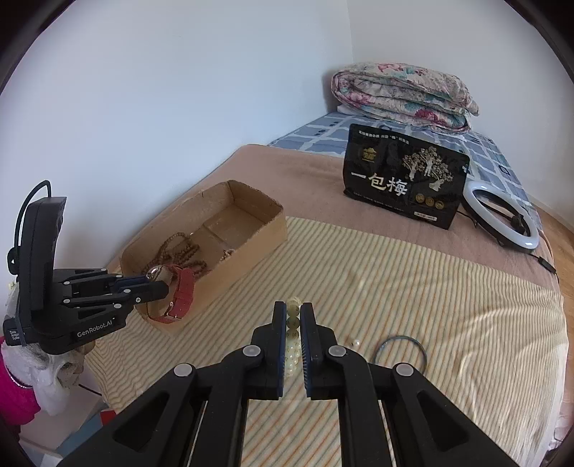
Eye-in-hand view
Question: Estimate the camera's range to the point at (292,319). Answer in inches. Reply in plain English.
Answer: I'd say 4.6 inches.

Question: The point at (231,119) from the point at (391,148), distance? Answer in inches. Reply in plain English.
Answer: Roughly 18.9 inches in a straight line.

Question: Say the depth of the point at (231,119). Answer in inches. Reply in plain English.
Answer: I'd estimate 22.4 inches.

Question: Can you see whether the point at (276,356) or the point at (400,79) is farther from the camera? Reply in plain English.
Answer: the point at (400,79)

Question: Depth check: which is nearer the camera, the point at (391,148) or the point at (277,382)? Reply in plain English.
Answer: It looks like the point at (277,382) is nearer.

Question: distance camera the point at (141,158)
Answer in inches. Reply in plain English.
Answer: Somewhere near 15.6 inches.

